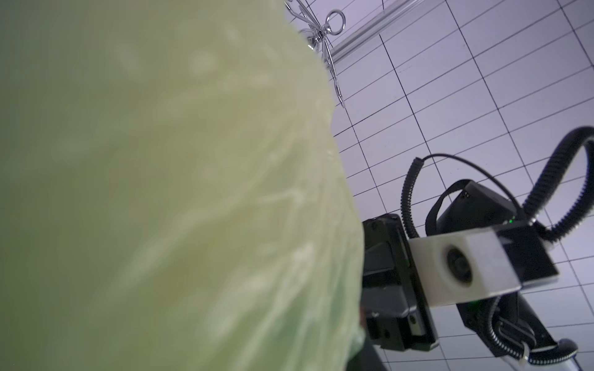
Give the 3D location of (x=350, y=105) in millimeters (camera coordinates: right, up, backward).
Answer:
(132, 232, -642)

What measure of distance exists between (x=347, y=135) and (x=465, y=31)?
364 mm

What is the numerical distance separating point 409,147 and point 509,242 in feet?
1.721

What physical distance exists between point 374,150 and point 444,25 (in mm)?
335

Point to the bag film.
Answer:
[161, 192]

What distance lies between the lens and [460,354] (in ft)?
1.876

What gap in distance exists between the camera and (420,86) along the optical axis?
56.2 cm

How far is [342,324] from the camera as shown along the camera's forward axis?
62 millimetres

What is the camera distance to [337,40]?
0.597 metres

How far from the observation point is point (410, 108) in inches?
22.66

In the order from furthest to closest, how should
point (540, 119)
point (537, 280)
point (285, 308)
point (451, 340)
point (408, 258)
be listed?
point (451, 340) → point (540, 119) → point (408, 258) → point (537, 280) → point (285, 308)

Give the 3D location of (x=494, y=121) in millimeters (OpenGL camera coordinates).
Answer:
(452, 148, -505)

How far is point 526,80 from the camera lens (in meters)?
0.476

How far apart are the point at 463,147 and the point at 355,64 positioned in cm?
37.0

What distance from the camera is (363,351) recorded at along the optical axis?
6.4 cm

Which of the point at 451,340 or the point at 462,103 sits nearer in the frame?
the point at 462,103

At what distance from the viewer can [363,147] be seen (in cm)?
63.4

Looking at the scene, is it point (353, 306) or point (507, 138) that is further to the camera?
point (507, 138)
